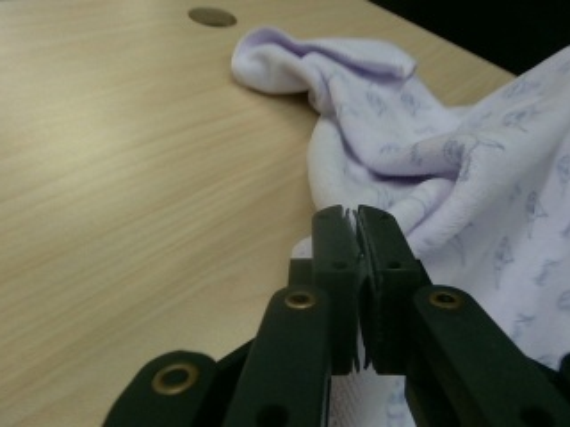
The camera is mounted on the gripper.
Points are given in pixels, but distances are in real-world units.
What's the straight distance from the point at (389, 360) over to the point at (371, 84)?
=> About 0.260 m
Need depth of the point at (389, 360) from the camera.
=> About 0.077 m
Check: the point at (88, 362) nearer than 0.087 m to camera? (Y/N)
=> N
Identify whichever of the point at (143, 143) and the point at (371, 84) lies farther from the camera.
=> The point at (371, 84)
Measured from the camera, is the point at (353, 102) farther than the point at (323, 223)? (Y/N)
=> Y
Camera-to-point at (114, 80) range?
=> About 0.296 m
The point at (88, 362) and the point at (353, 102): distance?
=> About 0.220 m
